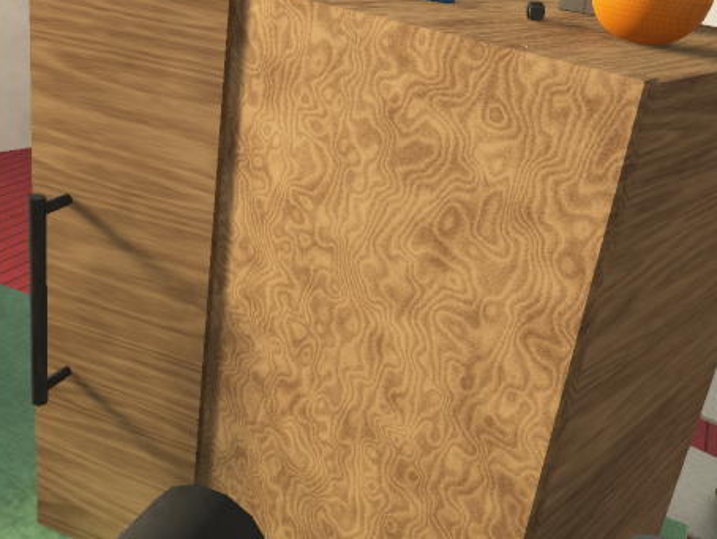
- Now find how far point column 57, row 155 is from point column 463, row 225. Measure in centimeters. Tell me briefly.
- Approximately 28.8 centimetres.
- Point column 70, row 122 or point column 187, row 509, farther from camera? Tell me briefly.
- Looks like point column 70, row 122.
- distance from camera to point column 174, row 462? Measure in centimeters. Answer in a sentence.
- Point column 174, row 462 sits about 62.0 centimetres away.
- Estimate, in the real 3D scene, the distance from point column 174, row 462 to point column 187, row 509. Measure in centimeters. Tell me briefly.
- About 30.6 centimetres.
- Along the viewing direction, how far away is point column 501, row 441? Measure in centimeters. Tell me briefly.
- Roughly 44.7 centimetres.
